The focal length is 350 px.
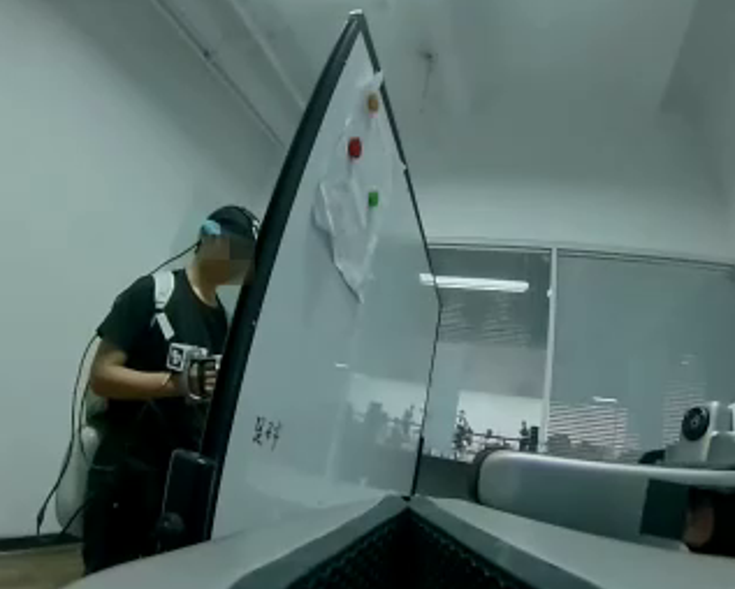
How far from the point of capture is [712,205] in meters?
1.736

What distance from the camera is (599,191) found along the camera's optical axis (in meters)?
2.066

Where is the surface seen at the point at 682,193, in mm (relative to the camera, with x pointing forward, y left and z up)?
(1842, -2139, 749)

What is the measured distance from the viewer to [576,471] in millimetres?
98

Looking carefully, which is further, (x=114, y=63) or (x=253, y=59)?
(x=253, y=59)

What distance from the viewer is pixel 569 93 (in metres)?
2.256

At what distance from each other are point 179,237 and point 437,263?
1763mm

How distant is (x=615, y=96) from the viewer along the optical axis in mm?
2117

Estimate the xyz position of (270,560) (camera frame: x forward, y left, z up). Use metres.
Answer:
(0.062, 0.022, -0.056)

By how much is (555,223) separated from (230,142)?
252.5 centimetres

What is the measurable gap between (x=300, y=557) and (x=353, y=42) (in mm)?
543

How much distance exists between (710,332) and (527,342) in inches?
46.05

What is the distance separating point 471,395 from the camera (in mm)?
1948

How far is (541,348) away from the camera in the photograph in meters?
1.888

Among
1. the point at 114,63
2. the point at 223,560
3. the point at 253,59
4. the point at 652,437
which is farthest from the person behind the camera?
the point at 253,59

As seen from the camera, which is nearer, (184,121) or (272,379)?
(272,379)

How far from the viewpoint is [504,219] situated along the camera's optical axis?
224.1 cm

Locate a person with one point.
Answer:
[175,388]
